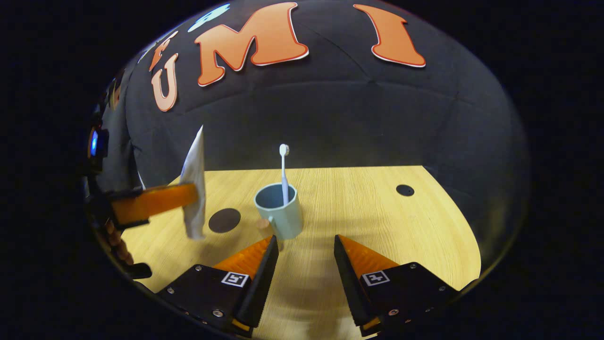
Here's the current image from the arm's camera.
Less than 40 cm between the lens and the dark round coaster located at (224, 220)? Write 1 for yes and 0 for no.
Answer:
1
Which is more close to camera, the cup located at (279, 210) or the surface at (379, 195)?
Answer:
cup located at (279, 210)
From where this photo was taken, how far away is the surface at (242, 80) (centimeters)? Round it. Digits only.
Answer:
33
How far do you reckon the cup located at (279, 210) is from the dark round coaster located at (224, 220) (centimeters)? Round it. Digits only.
Answer:
20
What's the depth of the surface at (222, 124) in this frame (centimeters)? Round it. Digits only.
Answer:
44
If you measured from the camera, would the surface at (289, 158) or the surface at (297, 119) be closer?
Answer:
surface at (297, 119)
